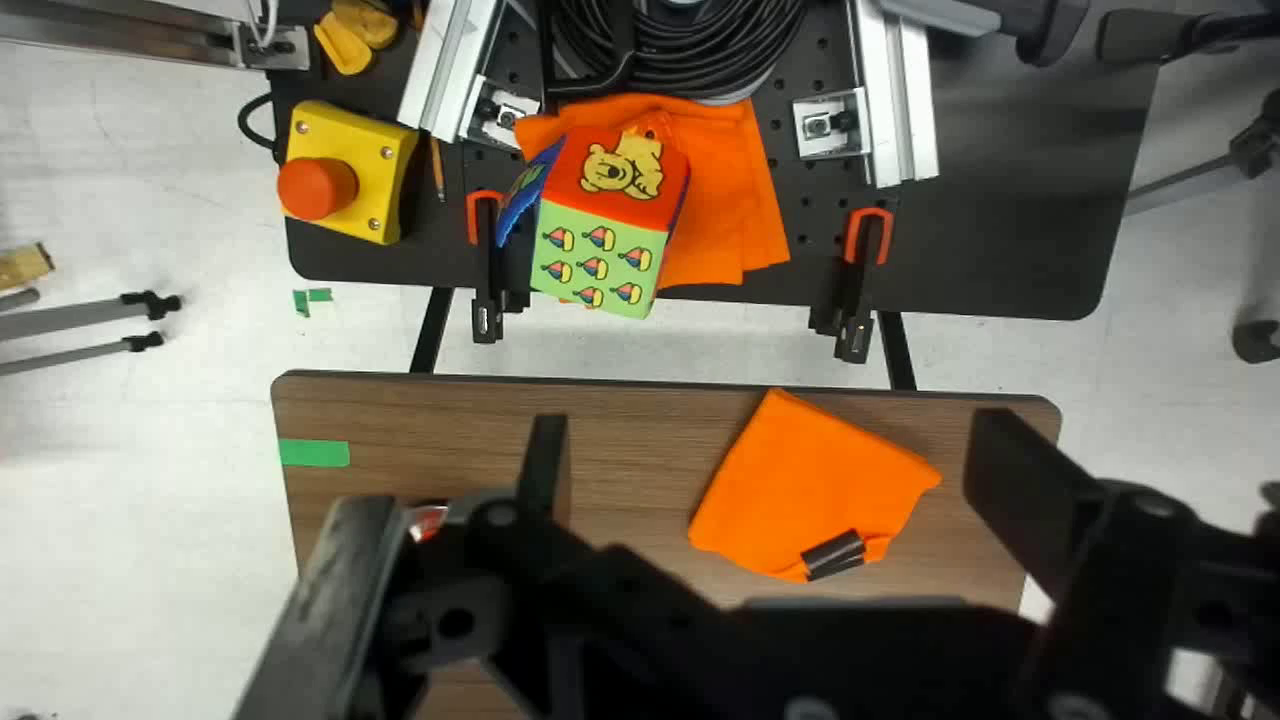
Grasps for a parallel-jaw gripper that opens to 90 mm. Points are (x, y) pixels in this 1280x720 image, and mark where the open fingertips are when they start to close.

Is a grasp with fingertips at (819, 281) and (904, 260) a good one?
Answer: Yes

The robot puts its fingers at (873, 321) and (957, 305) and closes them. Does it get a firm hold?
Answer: No

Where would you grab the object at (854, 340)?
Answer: [[829, 279], [882, 282]]

